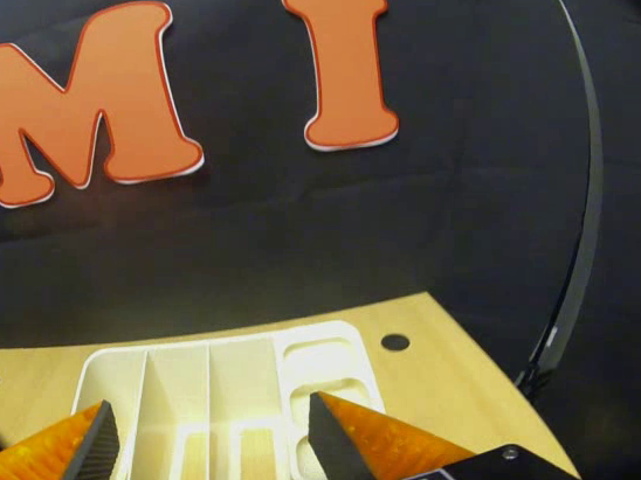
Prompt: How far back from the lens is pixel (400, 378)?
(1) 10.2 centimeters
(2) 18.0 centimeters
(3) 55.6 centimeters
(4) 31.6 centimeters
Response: (3)

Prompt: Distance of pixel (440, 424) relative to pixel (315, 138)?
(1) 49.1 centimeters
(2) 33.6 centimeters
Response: (1)

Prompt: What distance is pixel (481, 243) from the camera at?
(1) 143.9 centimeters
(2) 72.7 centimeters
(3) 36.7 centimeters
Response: (2)

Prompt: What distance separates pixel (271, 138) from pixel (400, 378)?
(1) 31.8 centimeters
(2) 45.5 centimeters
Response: (2)

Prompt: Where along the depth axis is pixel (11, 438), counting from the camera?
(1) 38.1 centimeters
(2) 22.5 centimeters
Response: (1)

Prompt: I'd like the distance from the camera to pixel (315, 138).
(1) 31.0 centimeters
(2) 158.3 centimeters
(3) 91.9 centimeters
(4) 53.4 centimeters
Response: (4)

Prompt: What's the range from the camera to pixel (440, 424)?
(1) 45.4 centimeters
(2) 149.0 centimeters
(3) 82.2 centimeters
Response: (1)

